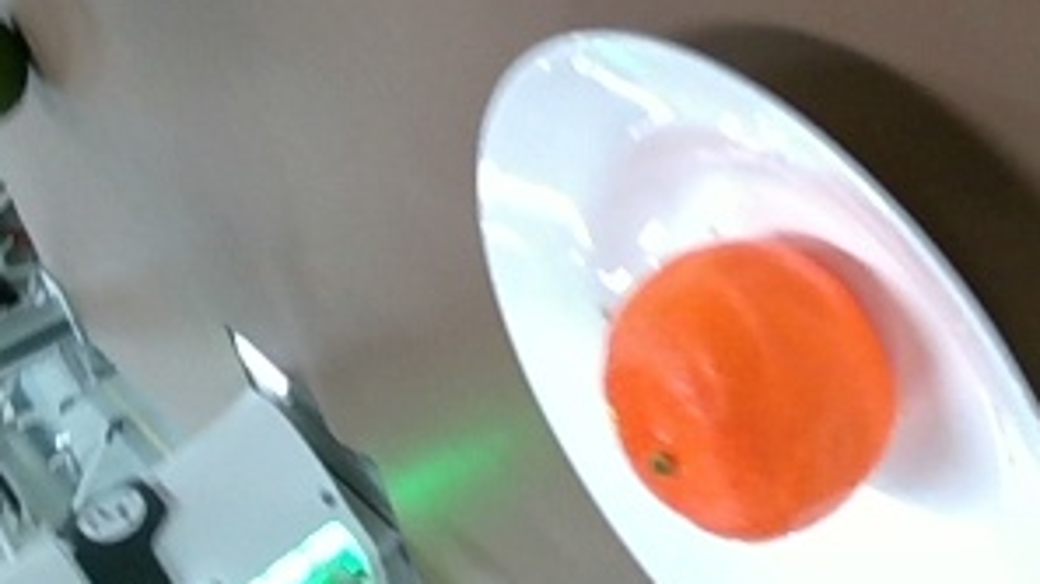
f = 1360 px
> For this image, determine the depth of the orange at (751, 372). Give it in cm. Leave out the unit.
29.9
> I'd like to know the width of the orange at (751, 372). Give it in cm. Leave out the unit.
6.6
